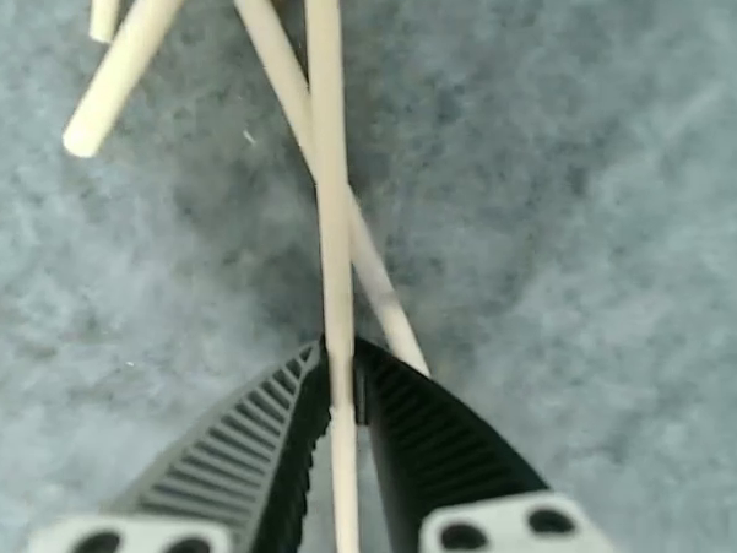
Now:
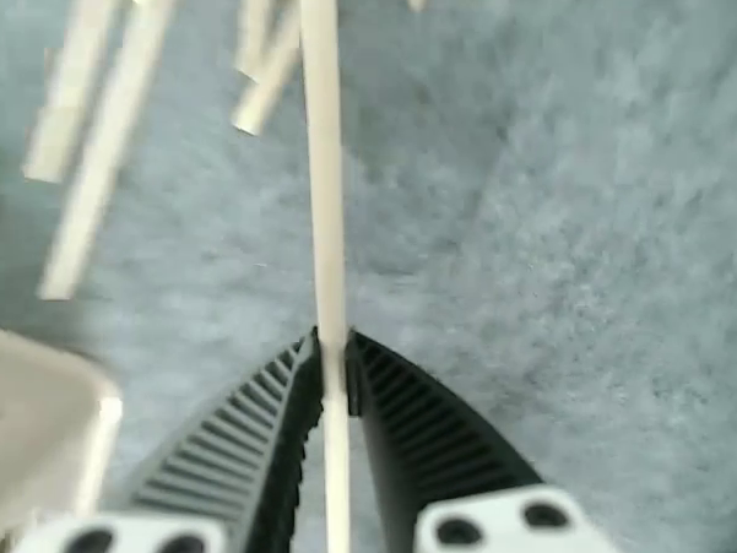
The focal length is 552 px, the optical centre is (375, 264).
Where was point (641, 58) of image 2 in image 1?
out of view
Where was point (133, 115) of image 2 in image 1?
out of view
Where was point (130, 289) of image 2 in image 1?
out of view
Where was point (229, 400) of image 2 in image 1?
on the gripper
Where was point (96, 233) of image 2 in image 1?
out of view
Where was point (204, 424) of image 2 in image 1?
on the gripper
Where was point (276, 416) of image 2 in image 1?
on the gripper
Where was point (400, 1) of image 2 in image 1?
out of view
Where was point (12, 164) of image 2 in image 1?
out of view
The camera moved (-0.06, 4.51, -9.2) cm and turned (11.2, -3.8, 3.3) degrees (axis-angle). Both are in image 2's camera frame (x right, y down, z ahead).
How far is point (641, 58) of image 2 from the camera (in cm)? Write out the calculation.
Match in image 1: out of view, so can't triangulate
Depth ≈ 19.6 cm
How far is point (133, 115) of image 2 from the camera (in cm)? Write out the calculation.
Match in image 1: out of view, so can't triangulate
Depth ≈ 20.7 cm
